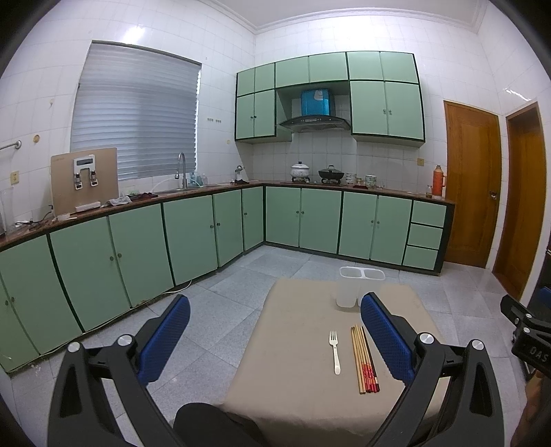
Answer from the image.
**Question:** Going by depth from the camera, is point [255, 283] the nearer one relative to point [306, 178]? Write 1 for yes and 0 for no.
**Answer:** 1

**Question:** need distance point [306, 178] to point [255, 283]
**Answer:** 4.6 feet.

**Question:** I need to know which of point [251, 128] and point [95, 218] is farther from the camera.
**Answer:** Point [251, 128].

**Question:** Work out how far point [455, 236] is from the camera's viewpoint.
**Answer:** 6.3 feet.

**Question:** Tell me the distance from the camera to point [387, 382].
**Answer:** 1.1 feet.

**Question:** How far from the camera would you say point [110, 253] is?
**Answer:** 3.4 feet.

